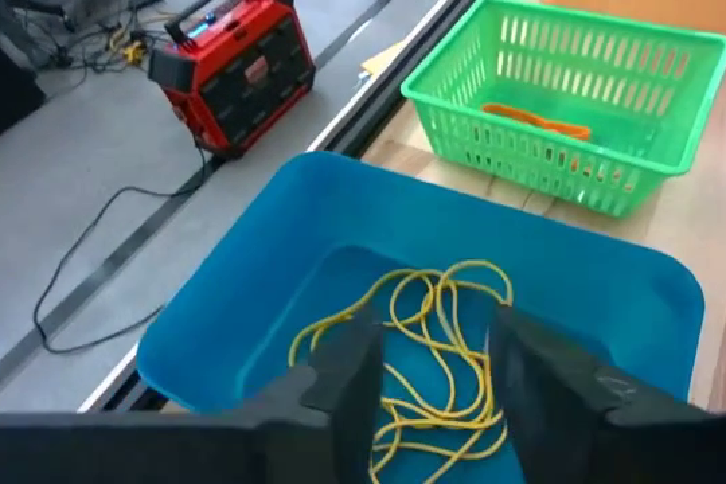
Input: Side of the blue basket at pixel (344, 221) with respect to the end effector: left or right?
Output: left
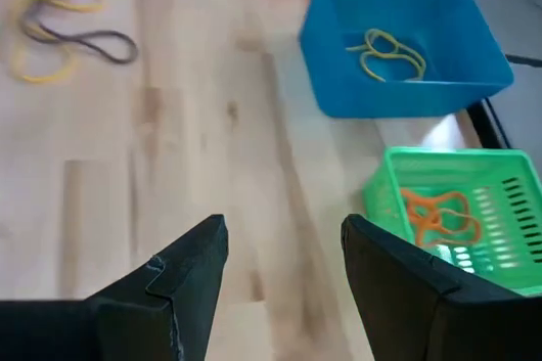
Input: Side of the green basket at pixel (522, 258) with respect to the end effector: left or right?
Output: right
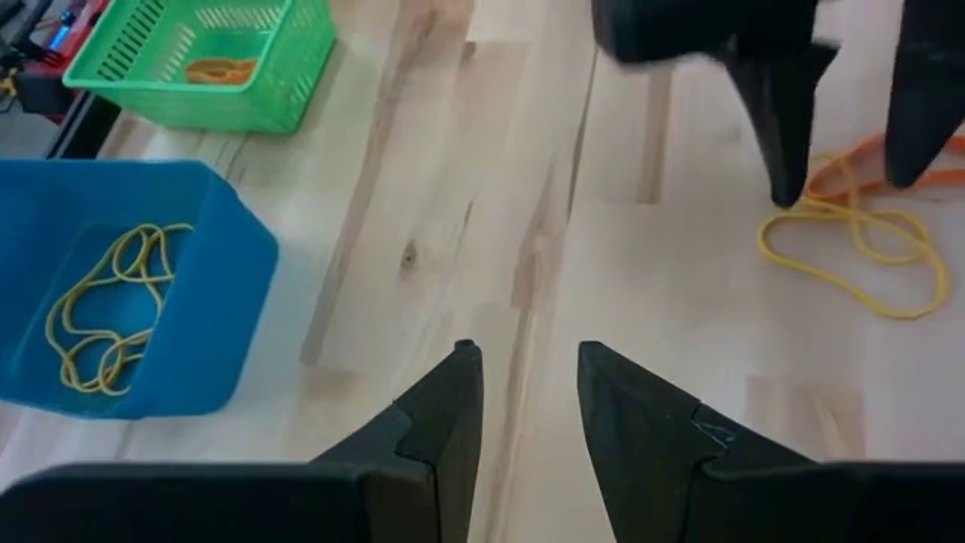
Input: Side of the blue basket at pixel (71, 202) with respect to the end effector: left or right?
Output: left
